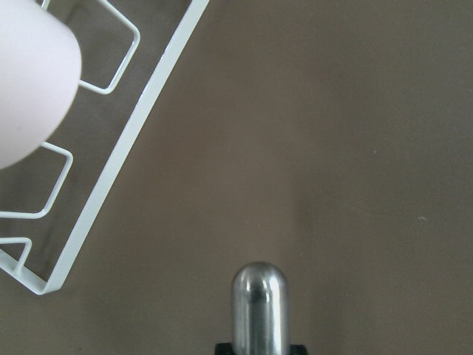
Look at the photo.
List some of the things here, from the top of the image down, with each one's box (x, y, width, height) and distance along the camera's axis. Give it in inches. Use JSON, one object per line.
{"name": "white cup", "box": [0, 0, 81, 169], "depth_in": 4.7}
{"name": "white dish rack", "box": [0, 0, 208, 295], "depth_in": 8.6}

